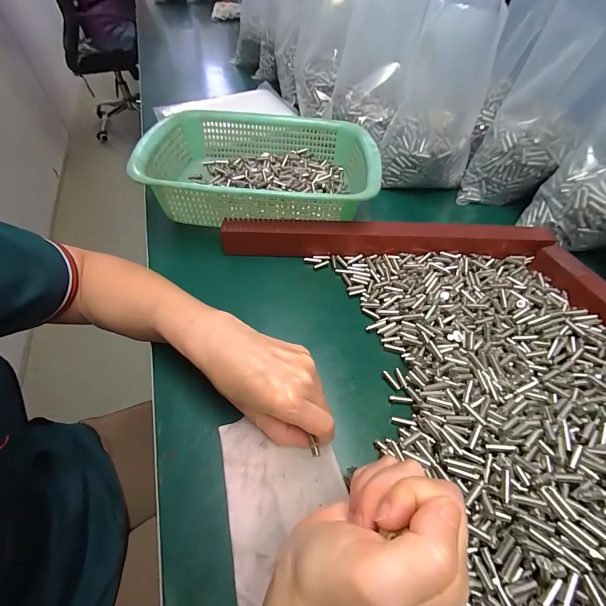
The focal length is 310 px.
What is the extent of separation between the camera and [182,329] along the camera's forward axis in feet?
0.80

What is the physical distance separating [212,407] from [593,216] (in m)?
0.46

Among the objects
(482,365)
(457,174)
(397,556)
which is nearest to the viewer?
(397,556)

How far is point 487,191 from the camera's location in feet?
1.53

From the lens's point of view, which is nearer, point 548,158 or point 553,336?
point 553,336

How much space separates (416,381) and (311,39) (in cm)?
66.0

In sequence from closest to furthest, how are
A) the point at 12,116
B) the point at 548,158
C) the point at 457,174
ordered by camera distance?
the point at 548,158 < the point at 457,174 < the point at 12,116

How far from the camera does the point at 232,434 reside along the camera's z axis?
0.26m

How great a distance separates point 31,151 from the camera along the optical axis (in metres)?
1.65

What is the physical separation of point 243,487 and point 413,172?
452 mm

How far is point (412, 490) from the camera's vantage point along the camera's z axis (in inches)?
5.72

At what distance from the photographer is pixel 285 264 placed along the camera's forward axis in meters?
0.39

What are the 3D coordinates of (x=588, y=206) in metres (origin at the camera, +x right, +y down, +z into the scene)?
(0.325, -0.110, 0.359)

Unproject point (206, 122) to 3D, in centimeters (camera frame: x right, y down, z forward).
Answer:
(-14.6, -27.4, 47.7)

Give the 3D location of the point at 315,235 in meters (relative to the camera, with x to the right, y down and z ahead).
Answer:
(0.015, -0.079, 0.371)

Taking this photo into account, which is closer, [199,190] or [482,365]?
[482,365]

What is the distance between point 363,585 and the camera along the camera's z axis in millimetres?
118

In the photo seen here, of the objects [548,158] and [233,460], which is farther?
[548,158]

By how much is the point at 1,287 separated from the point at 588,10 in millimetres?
606

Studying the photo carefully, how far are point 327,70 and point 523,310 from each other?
1.761ft

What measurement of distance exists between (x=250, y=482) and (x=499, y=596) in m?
0.17

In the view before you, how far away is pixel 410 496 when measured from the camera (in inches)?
5.67

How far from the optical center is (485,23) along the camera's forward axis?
32.8 centimetres
